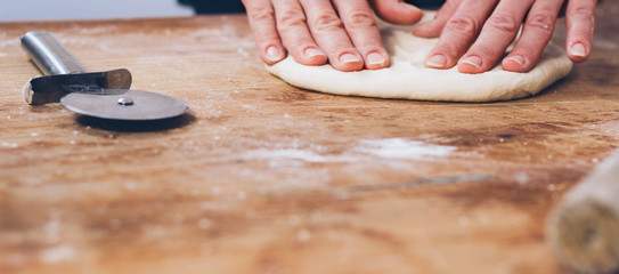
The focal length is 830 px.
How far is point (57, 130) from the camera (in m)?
0.439
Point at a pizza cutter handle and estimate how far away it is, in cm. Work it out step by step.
Pixel: (49, 54)
Endpoints: (23, 35), (83, 72)
Apparent span = √((83 − 23)² + (72 − 35)²) = 70 px
Real span ≈ 4.3 cm
Distance = focal length × real span ÷ apparent span = 830 × 4.3 ÷ 70 = 51.0 cm
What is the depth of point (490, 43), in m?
0.529
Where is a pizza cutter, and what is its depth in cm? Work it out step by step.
Pixel: (90, 86)
Endpoints: (22, 46), (178, 115)
Apparent span = √((178 − 22)² + (115 − 46)²) = 171 px
Real span ≈ 9.3 cm
Distance = focal length × real span ÷ apparent span = 830 × 9.3 ÷ 171 = 45.1 cm
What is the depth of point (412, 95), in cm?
50.6
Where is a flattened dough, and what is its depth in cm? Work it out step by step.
Pixel: (424, 79)
Endpoints: (267, 67), (563, 77)
Apparent span = √((563 − 267)² + (77 − 67)²) = 296 px
Real span ≈ 18.1 cm
Distance = focal length × real span ÷ apparent span = 830 × 18.1 ÷ 296 = 50.8 cm
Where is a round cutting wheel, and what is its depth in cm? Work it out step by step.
Pixel: (124, 105)
Endpoints: (60, 102), (188, 107)
Apparent span = √((188 − 60)² + (107 − 102)²) = 128 px
Real span ≈ 6.8 cm
Distance = focal length × real span ÷ apparent span = 830 × 6.8 ÷ 128 = 44.1 cm
